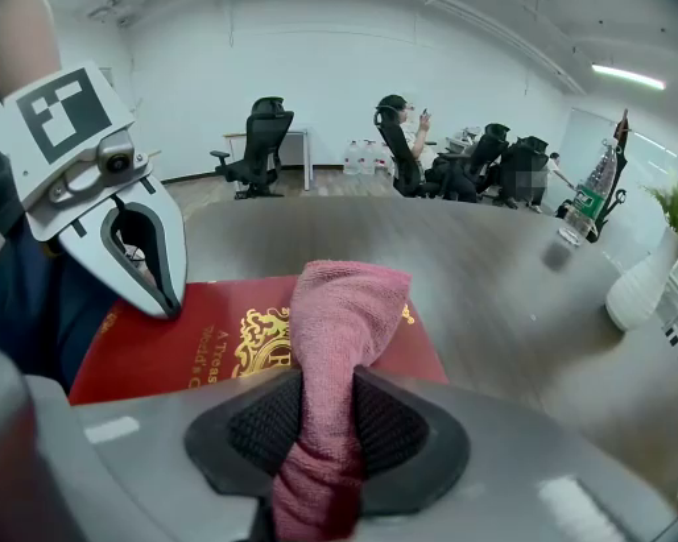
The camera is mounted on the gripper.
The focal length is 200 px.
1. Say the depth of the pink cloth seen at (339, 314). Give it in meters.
0.090
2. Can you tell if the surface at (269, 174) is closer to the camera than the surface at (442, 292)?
No.
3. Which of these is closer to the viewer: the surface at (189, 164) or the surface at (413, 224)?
surface at (413, 224)
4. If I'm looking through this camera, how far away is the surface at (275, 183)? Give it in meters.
2.479
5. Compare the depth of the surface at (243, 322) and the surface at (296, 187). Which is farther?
surface at (296, 187)
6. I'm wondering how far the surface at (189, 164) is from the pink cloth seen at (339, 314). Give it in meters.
3.845
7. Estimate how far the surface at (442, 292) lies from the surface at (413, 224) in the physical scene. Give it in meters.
0.161
